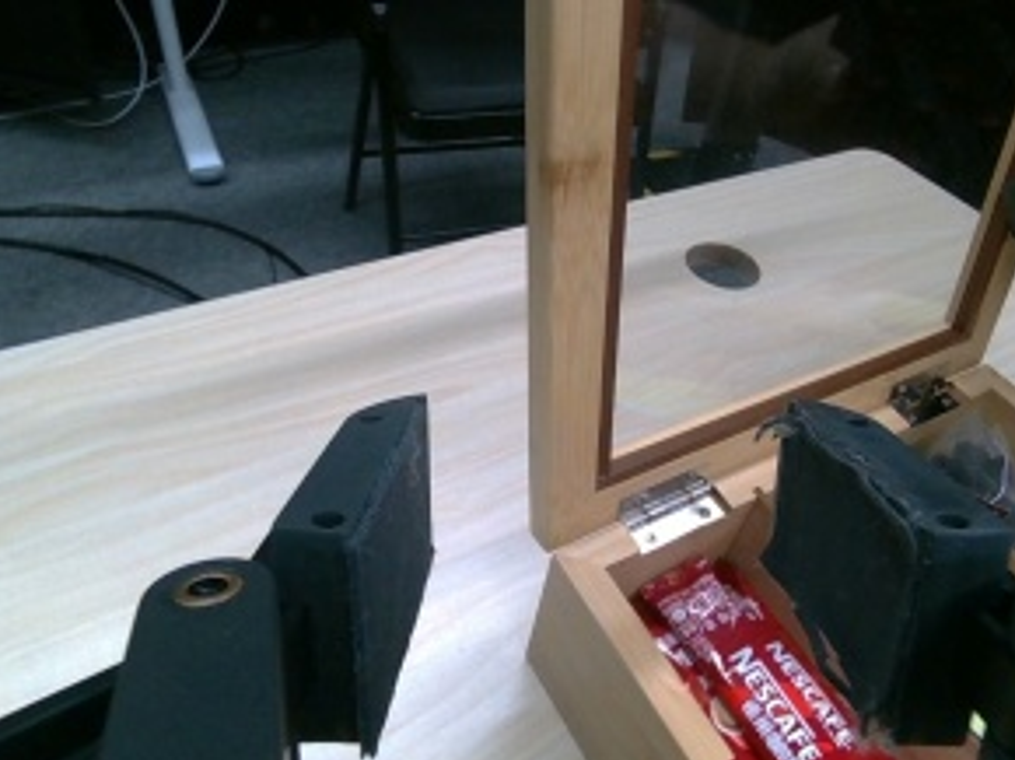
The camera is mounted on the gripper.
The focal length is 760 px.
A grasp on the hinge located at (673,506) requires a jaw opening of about 1.9 cm.
